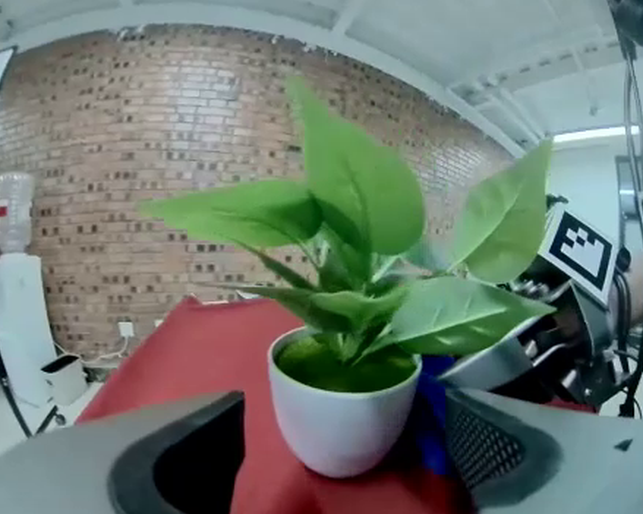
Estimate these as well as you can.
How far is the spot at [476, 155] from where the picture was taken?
301 cm

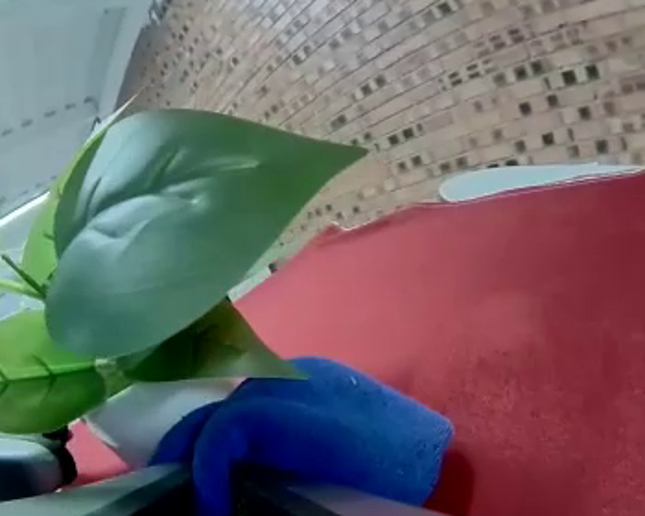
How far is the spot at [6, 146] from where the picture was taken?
238 cm

